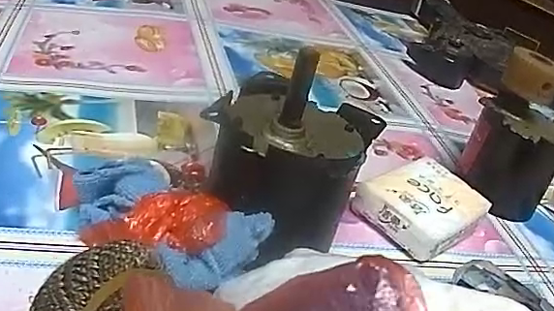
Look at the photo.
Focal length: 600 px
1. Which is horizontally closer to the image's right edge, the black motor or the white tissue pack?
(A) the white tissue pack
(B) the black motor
(A) the white tissue pack
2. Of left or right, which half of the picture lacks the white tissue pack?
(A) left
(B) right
(A) left
